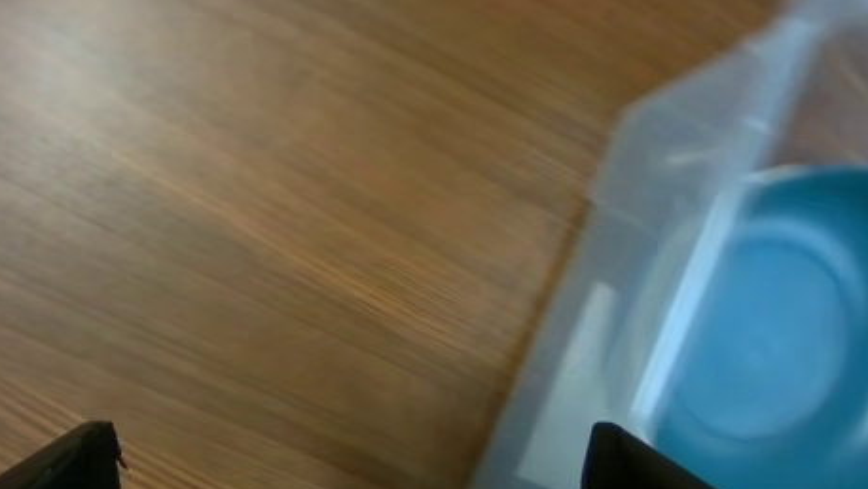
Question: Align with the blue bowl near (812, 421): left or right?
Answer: Right

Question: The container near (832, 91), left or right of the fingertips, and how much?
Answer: Right: 22.9 cm

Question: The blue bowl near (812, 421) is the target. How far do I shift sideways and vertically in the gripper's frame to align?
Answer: Right: 26.9 cm, down: 18.5 cm

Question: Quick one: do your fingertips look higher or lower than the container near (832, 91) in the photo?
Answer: Lower

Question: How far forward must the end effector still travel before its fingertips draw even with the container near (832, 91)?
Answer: About 22.2 cm

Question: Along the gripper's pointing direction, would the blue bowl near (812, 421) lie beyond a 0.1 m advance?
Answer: Yes

